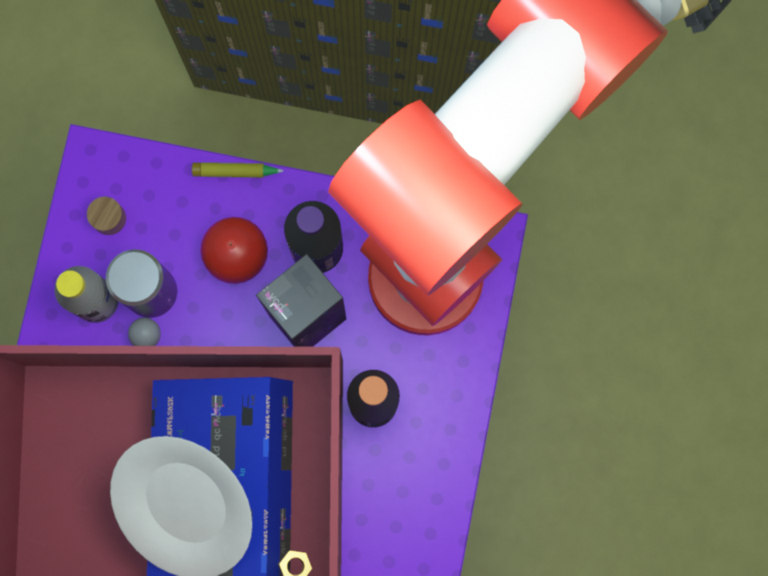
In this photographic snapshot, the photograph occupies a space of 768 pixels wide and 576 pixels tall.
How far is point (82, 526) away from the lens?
1582 millimetres

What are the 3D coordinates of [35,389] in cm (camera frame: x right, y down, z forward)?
(-42.8, 12.4, 160.6)

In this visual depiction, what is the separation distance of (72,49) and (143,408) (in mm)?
1095

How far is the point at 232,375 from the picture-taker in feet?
5.283

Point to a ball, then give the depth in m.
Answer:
(144, 332), 1.580 m

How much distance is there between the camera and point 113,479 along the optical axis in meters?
1.488

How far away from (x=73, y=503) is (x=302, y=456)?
0.283 metres

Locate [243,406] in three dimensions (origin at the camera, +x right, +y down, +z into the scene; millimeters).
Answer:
(-161, 136, 1503)

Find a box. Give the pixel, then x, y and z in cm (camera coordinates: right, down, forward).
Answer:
[303, 303], at (-8.8, 1.7, 142.9)

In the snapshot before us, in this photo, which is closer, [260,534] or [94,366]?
[260,534]

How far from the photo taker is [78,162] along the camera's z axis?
1.651 meters

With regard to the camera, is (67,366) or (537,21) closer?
(537,21)

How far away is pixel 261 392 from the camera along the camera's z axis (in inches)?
58.93

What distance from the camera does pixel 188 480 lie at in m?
1.470

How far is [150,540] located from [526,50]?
2.453ft

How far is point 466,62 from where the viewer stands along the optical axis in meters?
2.014

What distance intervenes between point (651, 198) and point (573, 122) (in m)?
0.204

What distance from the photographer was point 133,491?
1494mm

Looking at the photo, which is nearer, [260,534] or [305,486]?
[260,534]
